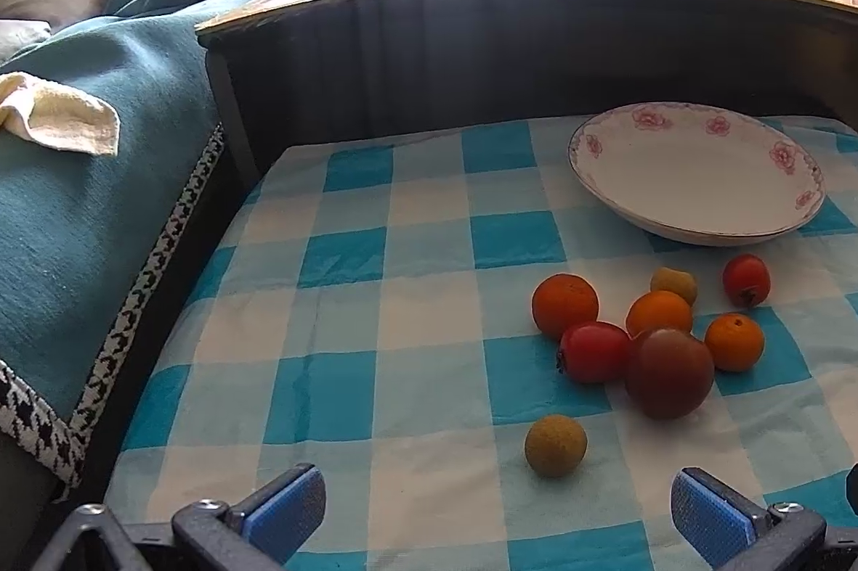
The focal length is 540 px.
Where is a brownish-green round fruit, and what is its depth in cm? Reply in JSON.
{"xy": [556, 445], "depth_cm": 21.7}
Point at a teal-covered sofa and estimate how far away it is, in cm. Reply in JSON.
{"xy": [60, 190], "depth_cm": 21.9}
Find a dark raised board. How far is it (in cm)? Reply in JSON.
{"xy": [554, 38], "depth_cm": 38.0}
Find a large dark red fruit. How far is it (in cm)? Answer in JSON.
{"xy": [670, 373], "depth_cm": 22.4}
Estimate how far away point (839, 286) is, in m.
0.291
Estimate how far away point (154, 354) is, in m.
0.310
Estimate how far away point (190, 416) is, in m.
0.250
